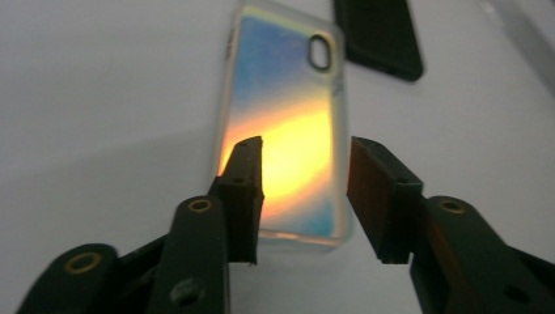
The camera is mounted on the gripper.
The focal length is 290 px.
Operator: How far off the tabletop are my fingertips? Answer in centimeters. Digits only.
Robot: 3.8
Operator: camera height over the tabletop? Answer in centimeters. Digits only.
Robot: 13.0
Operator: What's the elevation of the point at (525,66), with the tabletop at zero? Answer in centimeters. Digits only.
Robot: 0.0
